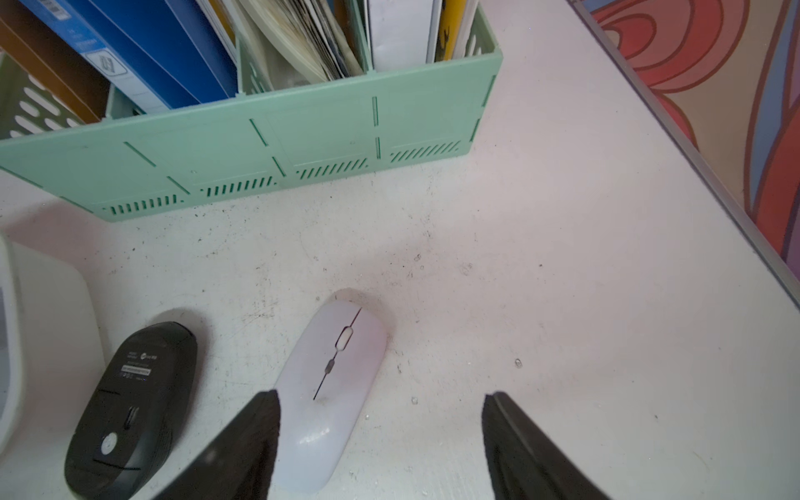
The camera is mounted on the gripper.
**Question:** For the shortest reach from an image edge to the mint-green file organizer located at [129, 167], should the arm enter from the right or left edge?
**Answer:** Left

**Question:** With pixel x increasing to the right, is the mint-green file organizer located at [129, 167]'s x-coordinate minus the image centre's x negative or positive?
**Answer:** Negative

